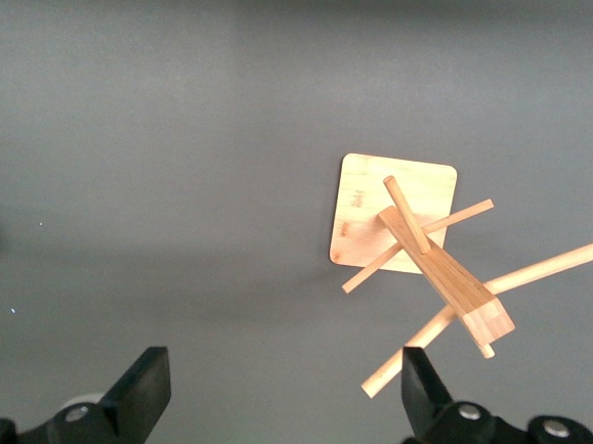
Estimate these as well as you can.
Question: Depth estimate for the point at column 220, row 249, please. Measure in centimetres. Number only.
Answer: 59.0

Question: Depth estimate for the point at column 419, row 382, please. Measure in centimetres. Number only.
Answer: 12.3

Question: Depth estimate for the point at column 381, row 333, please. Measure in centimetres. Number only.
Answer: 60.8

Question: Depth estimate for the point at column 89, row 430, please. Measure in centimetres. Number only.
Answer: 10.0

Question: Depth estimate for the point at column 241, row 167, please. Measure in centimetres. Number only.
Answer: 56.3

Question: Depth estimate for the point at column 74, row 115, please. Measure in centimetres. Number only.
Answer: 55.7

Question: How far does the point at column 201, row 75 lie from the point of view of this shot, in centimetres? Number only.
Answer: 53.9

